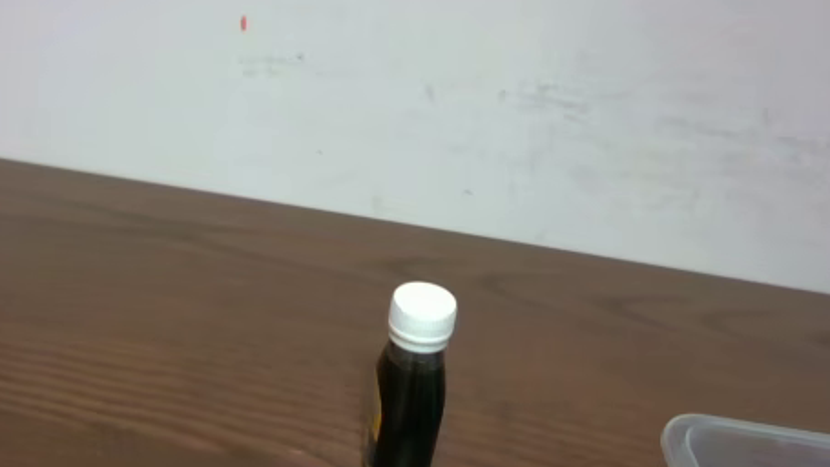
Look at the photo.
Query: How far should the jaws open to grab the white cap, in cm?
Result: Maybe 2.9cm.
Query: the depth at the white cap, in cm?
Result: Its depth is about 25.9cm.
